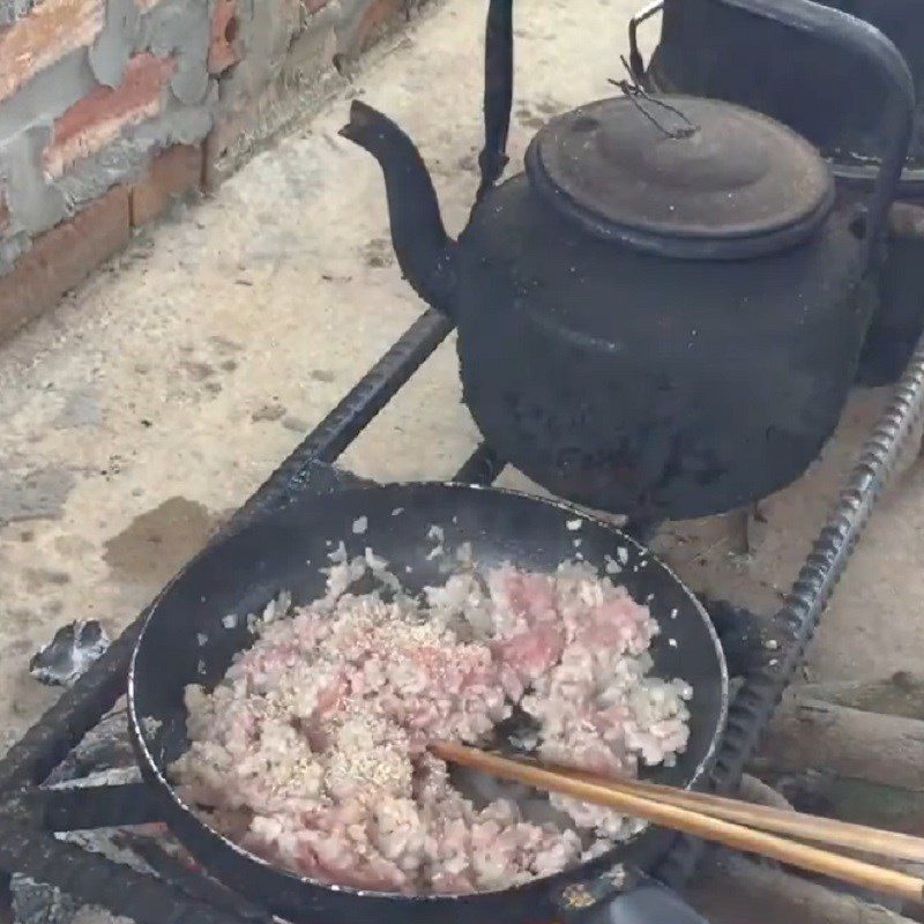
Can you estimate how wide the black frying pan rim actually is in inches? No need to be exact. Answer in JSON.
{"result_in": 10}
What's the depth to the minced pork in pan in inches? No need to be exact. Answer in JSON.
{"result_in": 36}
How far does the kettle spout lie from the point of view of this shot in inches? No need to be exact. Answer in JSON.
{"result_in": 40}
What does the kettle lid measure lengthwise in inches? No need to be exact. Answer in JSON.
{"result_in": 6}
